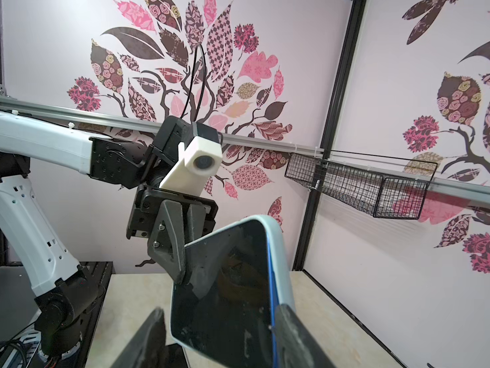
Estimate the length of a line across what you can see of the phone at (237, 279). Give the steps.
Actual size ≈ 8.1 cm
Endpoints: (220, 363), (251, 216)
Apparent size = sqrt((251 - 220)^2 + (363 - 216)^2) = 150 px
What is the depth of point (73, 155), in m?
0.335
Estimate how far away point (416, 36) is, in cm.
59.7
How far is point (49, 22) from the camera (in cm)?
57.4
